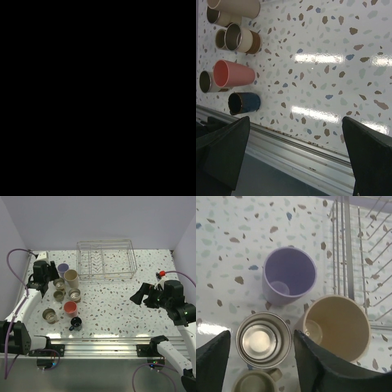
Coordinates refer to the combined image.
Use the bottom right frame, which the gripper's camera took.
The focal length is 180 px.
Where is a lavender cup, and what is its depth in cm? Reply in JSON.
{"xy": [289, 275], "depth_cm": 32.8}
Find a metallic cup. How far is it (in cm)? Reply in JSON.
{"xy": [263, 340], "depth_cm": 32.7}
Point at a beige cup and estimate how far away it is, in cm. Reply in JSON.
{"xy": [336, 327], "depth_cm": 28.7}
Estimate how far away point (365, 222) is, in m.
0.438
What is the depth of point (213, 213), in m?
0.379
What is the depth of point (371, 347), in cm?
35.8
